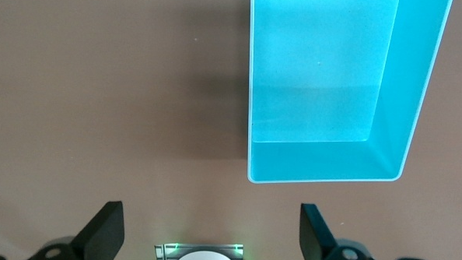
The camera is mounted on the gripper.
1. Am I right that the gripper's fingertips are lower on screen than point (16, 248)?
Nope.
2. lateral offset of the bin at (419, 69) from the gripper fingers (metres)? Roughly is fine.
0.27 m right.
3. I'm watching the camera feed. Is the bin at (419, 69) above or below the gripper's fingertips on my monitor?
Above.
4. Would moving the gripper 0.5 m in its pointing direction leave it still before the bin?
Nope.
